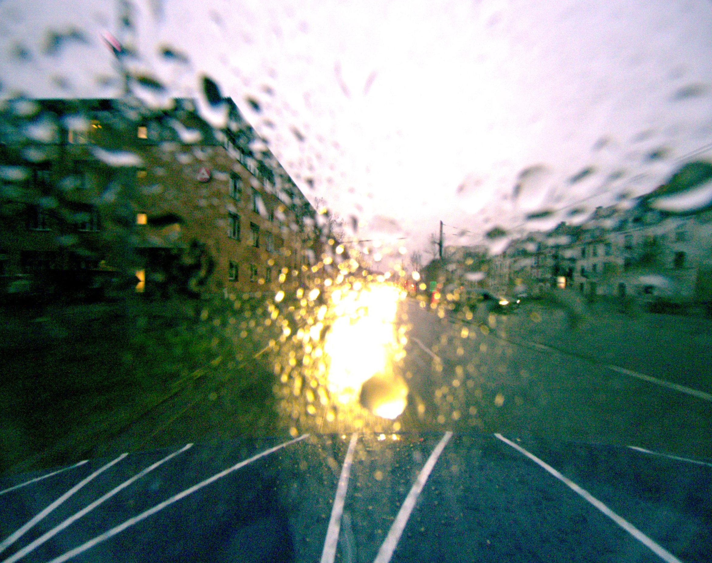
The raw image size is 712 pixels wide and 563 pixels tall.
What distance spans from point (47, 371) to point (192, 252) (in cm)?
1767

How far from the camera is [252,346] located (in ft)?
23.6

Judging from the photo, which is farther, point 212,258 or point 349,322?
point 212,258

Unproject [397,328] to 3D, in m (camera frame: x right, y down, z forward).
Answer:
(1.59, 1.85, 10.63)

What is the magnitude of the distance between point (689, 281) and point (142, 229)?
5846 centimetres

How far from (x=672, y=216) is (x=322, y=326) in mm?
51035

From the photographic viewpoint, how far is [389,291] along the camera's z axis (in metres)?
40.2

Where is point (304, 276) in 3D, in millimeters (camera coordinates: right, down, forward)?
(-8416, -790, 44551)

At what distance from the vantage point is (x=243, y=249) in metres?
23.3

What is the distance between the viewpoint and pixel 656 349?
736 centimetres

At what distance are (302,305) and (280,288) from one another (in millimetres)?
14549

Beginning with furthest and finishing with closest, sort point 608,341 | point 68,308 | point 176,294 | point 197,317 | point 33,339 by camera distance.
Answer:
point 176,294 → point 68,308 → point 197,317 → point 608,341 → point 33,339

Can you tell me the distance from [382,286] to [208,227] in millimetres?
27087

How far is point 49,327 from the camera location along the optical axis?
8.07 metres

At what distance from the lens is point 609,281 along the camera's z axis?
46064mm

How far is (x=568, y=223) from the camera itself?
67.6 metres

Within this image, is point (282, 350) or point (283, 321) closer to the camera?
point (282, 350)

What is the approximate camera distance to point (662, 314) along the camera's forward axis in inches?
1168

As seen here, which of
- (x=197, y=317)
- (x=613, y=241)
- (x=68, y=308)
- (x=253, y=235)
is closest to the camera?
(x=197, y=317)

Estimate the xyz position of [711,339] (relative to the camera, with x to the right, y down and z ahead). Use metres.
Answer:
(11.44, 1.87, 8.83)

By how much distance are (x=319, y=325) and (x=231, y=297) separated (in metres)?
12.9

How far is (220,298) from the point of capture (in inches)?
788

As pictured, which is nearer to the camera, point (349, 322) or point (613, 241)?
point (349, 322)
